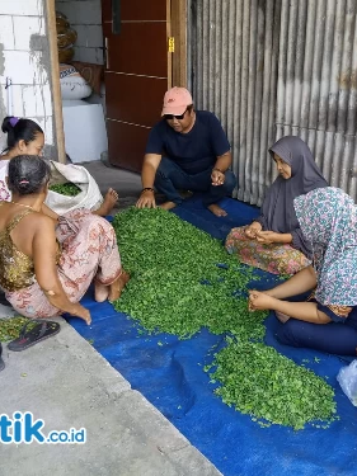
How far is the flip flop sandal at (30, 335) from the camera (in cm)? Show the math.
Endpoints: (7, 347), (58, 322)
Actual size ≈ 31.6 cm
Apparent size = sqrt((58 - 7)^2 + (347 - 322)^2) = 57 px
Focal length ≈ 540 px
Distance from the camera = focal length * actual size / apparent size = 540 * 31.6 / 57 = 299.4 cm
